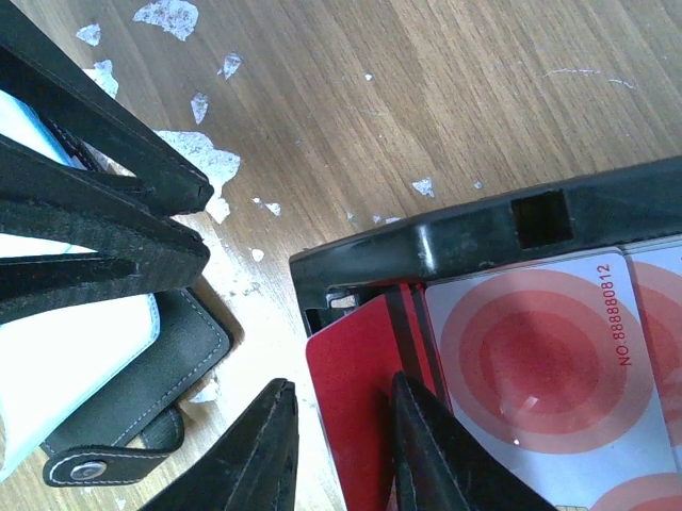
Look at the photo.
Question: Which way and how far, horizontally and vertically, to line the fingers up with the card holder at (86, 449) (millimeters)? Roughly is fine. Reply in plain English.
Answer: 79 mm left and 37 mm down should do it.

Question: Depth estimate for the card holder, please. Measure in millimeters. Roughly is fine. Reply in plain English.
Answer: Approximately 126 mm.

